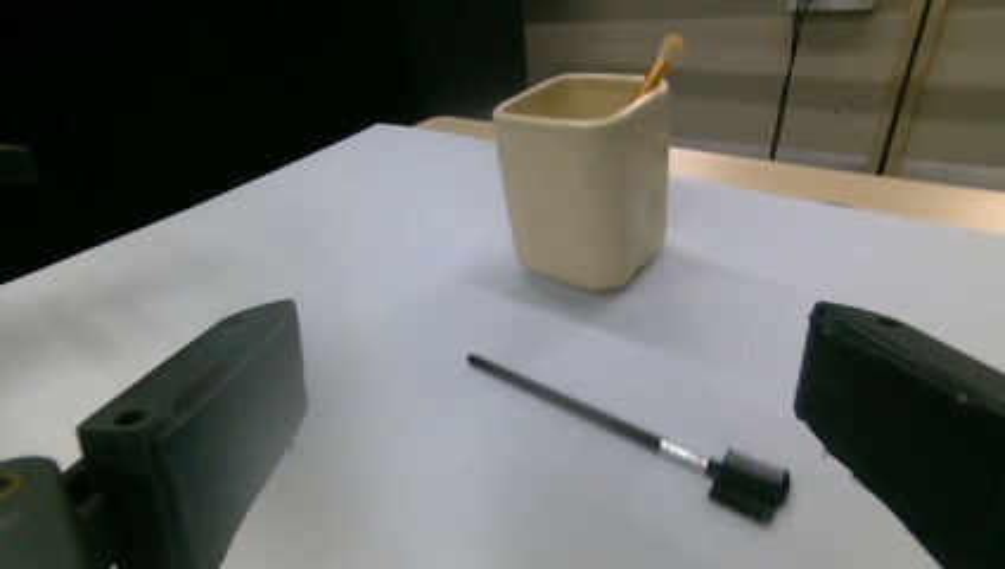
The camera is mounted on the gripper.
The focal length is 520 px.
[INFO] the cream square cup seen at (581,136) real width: 97 mm
